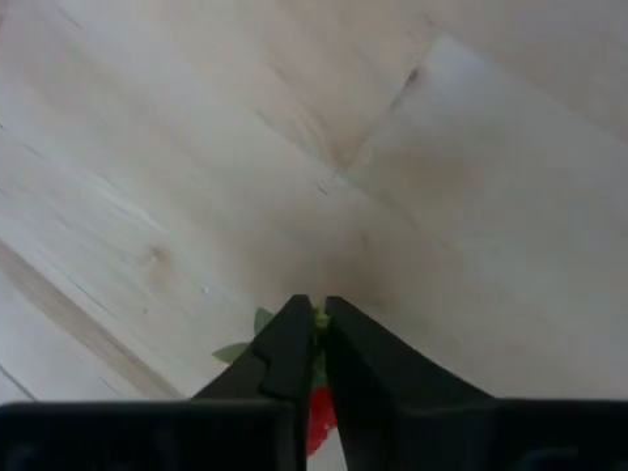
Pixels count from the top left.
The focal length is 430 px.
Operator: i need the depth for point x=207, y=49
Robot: I'd estimate 119 mm.
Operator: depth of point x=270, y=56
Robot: Somewhere near 116 mm.
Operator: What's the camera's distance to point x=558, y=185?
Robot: Roughly 106 mm from the viewpoint.
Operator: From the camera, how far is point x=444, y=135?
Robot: Maybe 110 mm.
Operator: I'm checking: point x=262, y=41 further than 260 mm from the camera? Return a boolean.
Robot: false
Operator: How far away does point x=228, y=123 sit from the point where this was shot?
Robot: That's 121 mm.
